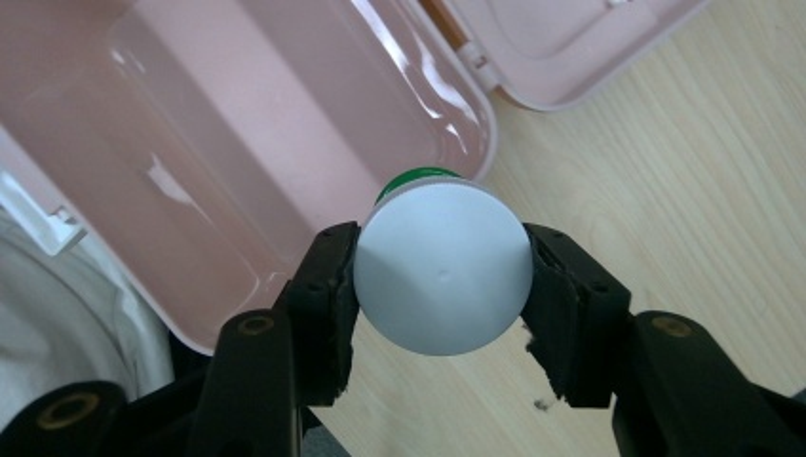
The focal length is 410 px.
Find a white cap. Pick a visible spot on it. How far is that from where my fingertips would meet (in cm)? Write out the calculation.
Where the fingertips would meet: at (435, 252), depth ≈ 11.2 cm
White cap: at (443, 252), depth ≈ 8.9 cm
Forward = object depth - fingertip depth = 8.9 - 11.2 = -2.3 cm
Right of the fingertips ≈ 0.0 cm
Down from the fingertips ≈ -0.1 cm
Distance = √(forward² + right² + down²) = √((-2.3)² + 0.0² + (-0.1)²) = 2.3 cm
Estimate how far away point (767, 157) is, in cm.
29.3
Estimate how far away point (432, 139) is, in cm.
28.5
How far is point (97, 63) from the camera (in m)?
0.27
